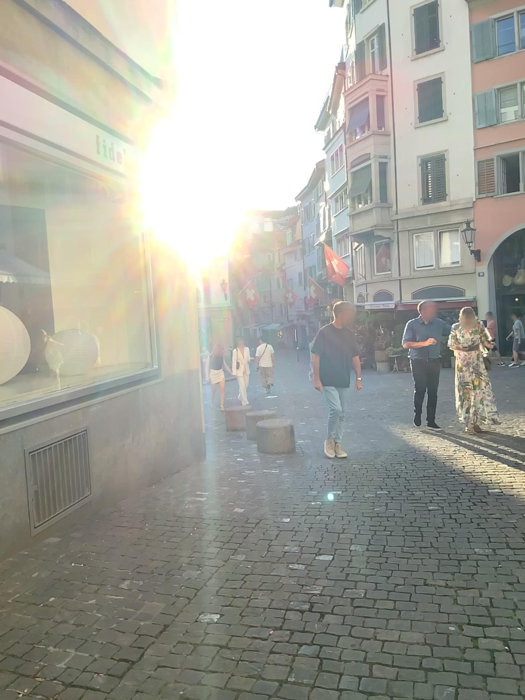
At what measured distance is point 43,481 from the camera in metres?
4.08

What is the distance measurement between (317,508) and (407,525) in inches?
30.8

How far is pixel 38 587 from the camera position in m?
3.20

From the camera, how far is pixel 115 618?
2.88 m

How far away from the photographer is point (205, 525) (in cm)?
430

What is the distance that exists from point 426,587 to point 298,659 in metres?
0.96

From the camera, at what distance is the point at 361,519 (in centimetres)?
434

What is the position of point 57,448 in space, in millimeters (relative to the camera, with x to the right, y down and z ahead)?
(-1488, 774, 4250)

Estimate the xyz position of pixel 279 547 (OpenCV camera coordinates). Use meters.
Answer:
(0.12, 1.34, 3.82)

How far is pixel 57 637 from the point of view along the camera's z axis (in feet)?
8.85

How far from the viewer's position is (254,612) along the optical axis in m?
2.91

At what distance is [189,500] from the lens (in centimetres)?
492

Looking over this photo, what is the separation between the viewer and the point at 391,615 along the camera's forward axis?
9.28ft

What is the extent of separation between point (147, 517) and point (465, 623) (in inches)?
99.2

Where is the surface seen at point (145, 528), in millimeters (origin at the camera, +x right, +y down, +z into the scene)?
(-842, 1341, 4211)
